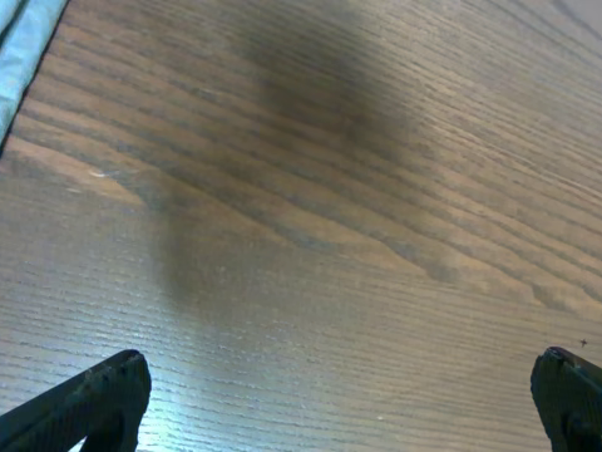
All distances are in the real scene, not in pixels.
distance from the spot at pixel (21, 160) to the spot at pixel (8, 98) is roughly 0.03 m
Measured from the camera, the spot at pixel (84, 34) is 0.21 m away.
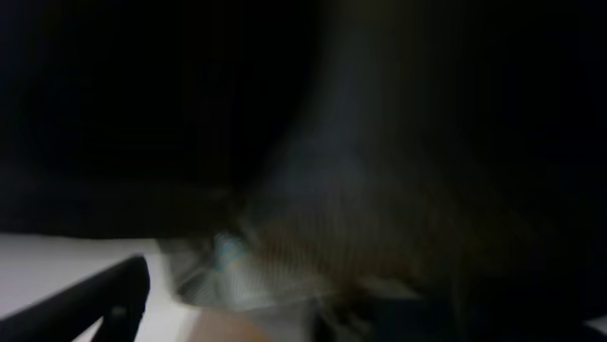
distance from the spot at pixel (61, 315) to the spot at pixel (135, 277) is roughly 0.03 m
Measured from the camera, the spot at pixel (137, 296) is 0.09 m away.
